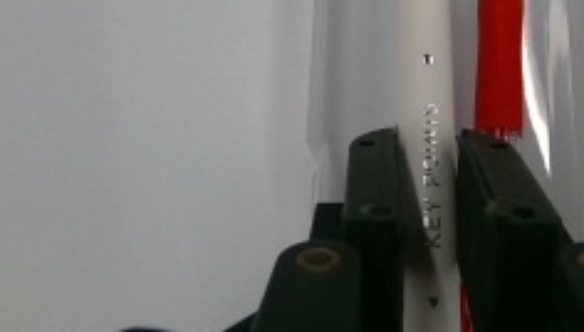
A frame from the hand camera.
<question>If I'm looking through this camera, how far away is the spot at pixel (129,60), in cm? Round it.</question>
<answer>14 cm</answer>
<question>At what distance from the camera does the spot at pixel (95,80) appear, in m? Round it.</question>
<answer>0.14 m</answer>
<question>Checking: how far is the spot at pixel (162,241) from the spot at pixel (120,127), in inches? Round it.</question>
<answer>1 in</answer>
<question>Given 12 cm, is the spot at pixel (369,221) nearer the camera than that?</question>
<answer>yes</answer>
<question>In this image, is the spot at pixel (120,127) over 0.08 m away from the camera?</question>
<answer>yes</answer>
